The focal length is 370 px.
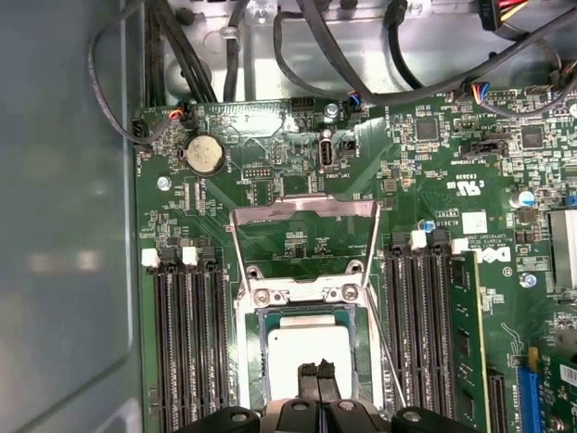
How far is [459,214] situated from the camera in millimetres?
201

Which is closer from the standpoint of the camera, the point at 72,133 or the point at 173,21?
the point at 72,133

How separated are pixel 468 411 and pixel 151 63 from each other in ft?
0.849

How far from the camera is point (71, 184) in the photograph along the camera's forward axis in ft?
0.492

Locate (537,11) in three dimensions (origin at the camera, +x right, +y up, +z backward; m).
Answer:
(0.148, 0.122, -0.219)

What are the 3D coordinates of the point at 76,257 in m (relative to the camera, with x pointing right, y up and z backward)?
(-0.087, -0.017, -0.149)

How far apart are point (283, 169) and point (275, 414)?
13.2 cm

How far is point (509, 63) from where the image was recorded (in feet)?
0.719

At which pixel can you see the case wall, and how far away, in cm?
(57, 228), 13.8 cm

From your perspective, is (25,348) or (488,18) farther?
(488,18)

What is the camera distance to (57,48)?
14.5cm

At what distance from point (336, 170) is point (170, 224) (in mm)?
96

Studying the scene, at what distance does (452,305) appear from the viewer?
19.0 cm

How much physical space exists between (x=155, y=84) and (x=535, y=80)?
0.229 meters

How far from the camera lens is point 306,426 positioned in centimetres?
9.0

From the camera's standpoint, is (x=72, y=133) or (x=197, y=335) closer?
(x=72, y=133)

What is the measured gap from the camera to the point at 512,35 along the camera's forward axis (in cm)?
19.1

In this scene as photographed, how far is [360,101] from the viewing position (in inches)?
7.45

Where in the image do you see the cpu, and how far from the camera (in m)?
(309, 343), 0.188 m
